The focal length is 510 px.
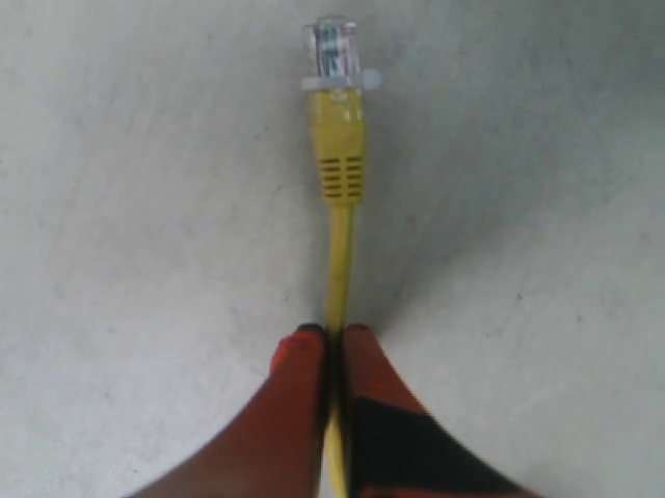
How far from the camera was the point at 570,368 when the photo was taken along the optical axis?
5.63 inches

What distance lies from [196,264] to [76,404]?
48mm

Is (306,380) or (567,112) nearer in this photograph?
(306,380)

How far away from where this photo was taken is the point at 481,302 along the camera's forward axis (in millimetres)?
138

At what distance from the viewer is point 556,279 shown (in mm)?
139

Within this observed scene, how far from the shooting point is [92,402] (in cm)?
13.3

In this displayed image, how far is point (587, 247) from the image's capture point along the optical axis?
0.139 meters

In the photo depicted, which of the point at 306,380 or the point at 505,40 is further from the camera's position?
the point at 505,40

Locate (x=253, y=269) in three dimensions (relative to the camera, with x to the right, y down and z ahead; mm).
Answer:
(-20, 11, 132)

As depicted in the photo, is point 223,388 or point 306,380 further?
point 223,388

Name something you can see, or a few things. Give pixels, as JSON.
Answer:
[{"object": "clear plug", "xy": [329, 47]}, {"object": "cord", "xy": [341, 244]}]

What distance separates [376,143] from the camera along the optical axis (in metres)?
0.131

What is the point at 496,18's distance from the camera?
0.129 metres

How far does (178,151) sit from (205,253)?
26mm

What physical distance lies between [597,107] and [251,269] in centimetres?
9.9

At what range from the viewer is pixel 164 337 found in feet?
0.436

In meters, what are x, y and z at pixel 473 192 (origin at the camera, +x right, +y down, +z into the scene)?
(0.037, -0.009, 0.134)

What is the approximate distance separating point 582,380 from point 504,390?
22mm
